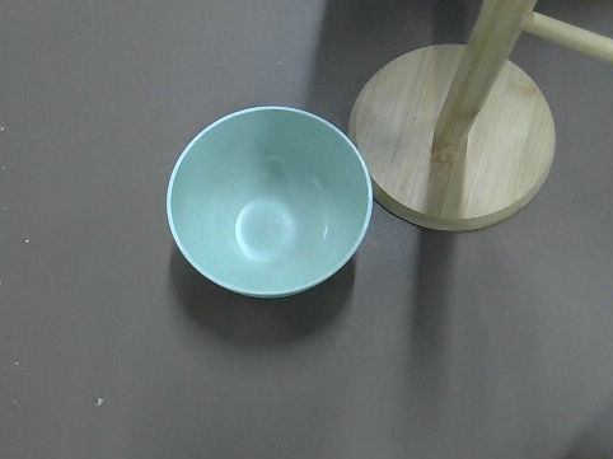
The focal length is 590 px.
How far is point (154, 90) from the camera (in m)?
0.471
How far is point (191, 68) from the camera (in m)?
0.474
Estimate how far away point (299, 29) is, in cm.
47.7
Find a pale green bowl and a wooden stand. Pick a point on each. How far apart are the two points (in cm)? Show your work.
Pale green bowl: pixel (270, 193), depth ≈ 42.8 cm
Wooden stand: pixel (453, 126), depth ≈ 40.6 cm
Offset across the image ≈ 13.3 cm
Depth offset = 42.8 - 40.6 = 2.2 cm
Total distance = sqrt(offset across the image^2 + depth offset^2) = sqrt(13.3^2 + 2.2^2) = 13.5 cm
